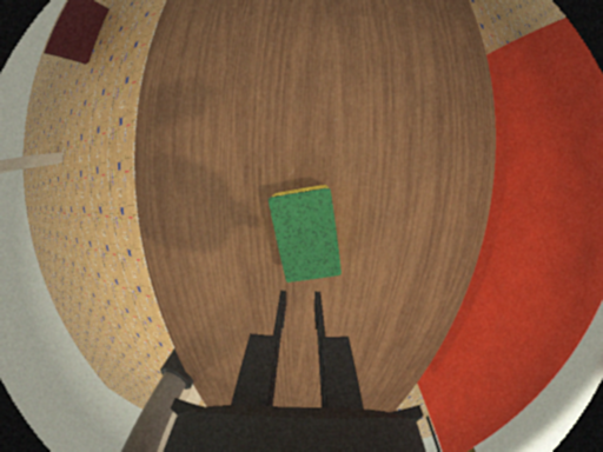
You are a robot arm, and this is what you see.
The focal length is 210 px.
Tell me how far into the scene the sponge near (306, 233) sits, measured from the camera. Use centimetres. 21.1 centimetres or so.
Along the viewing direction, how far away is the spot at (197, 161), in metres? Looks like 0.236 metres.
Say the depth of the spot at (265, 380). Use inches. Estimated at 2.6 inches.
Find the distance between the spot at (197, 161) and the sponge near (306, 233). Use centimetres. I'd say 16.6 centimetres.
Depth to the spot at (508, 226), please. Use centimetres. Its depth is about 34.6 centimetres.
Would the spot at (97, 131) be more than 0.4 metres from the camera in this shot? Yep.
